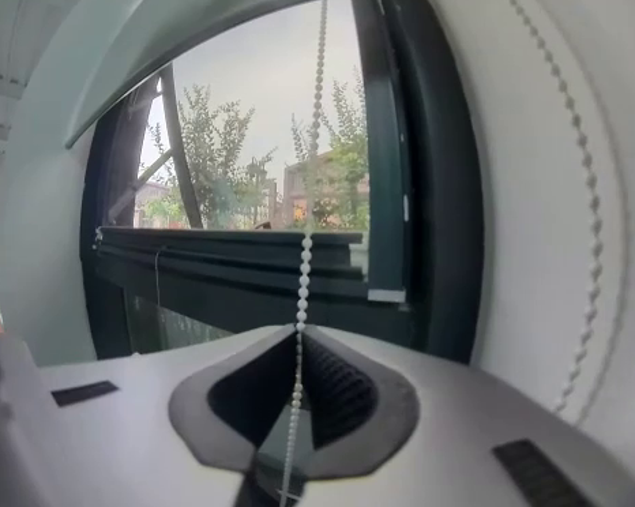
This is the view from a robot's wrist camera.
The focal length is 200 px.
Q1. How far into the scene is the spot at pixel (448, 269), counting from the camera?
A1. 12.7 centimeters

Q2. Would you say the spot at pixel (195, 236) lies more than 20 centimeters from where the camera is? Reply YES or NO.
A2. YES

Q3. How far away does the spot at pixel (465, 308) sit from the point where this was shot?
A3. 12.4 centimeters

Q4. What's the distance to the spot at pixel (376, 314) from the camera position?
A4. 19.8 centimeters

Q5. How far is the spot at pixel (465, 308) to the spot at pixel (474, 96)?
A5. 14.6 centimeters

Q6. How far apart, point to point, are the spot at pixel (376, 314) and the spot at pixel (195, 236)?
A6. 24.0 centimeters

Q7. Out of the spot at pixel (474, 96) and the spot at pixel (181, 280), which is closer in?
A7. The spot at pixel (474, 96)

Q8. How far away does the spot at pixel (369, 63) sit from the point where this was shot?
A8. 15.9 centimeters

